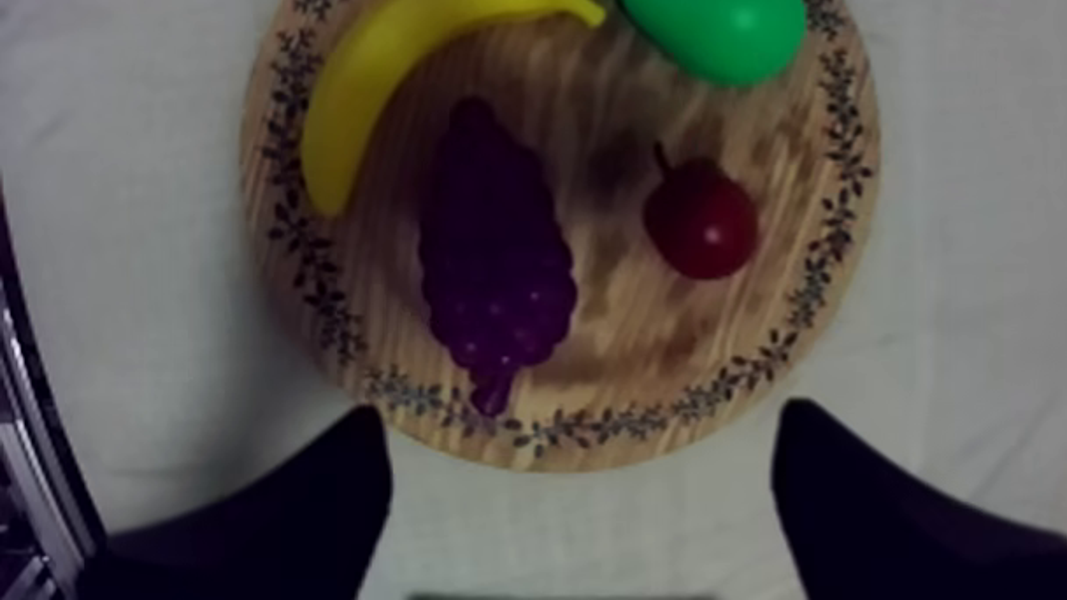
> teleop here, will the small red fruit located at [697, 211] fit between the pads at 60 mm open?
Yes.
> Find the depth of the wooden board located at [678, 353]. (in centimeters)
That's 31.4 cm.
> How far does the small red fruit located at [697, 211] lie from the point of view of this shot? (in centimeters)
The camera is 27.4 cm from the small red fruit located at [697, 211].
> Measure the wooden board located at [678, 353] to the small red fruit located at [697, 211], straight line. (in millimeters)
I get 74 mm.
